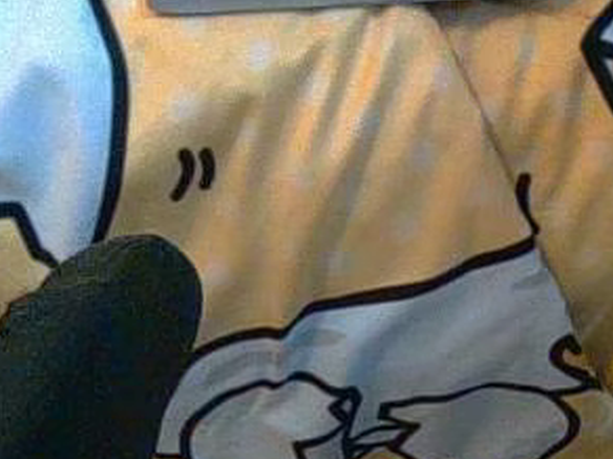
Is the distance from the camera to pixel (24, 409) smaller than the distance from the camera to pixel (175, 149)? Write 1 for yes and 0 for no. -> 1
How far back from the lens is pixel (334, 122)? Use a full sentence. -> Pixel (334, 122) lies at roughly 30.0 centimetres from the camera.
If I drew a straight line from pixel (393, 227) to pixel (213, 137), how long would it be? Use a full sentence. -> Pixel (393, 227) and pixel (213, 137) sit about 7.4 centimetres from each other.
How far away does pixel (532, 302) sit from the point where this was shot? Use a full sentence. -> Pixel (532, 302) lies at roughly 33.8 centimetres from the camera.
